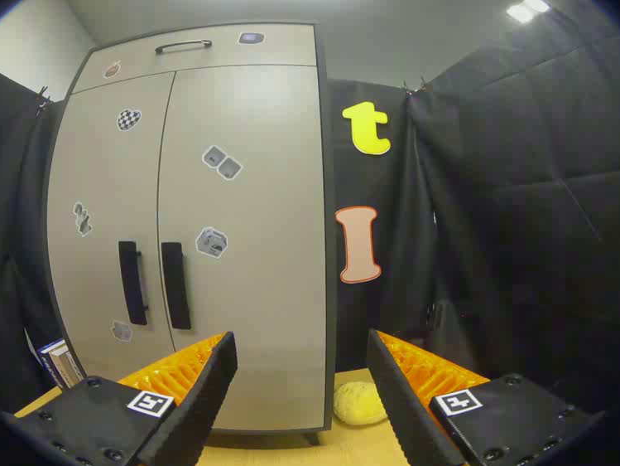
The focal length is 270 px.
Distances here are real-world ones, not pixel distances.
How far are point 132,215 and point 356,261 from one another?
0.812 metres

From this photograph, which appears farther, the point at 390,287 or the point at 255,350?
the point at 390,287

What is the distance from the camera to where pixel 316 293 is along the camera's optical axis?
418 mm

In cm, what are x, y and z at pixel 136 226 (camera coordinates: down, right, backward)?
(-1.0, -29.6, -38.5)

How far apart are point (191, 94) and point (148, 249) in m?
0.326

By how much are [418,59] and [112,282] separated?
5.281ft

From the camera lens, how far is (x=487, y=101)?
55.9 centimetres

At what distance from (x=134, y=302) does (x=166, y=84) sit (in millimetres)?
454

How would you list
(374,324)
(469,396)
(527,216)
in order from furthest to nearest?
1. (374,324)
2. (527,216)
3. (469,396)

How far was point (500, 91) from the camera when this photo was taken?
0.494 metres

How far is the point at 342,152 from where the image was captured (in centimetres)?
102.0

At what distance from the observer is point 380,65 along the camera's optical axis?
3.552 ft

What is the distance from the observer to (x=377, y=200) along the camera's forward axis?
104.2 cm

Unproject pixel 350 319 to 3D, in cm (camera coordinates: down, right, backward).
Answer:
(39.4, 16.4, -100.9)

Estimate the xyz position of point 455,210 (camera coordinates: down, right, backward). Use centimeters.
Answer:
(-8.1, 48.0, -78.0)

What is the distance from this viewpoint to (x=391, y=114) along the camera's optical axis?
3.482ft

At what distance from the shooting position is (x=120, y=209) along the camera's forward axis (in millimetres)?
376

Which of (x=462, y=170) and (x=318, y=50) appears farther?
(x=462, y=170)

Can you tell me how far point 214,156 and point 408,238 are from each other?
864 mm

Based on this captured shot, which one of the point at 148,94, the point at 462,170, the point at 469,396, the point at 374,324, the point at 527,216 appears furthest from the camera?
the point at 374,324

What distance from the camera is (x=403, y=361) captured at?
114 millimetres

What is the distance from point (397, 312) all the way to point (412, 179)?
24.88 inches

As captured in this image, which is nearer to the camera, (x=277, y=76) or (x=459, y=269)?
(x=277, y=76)
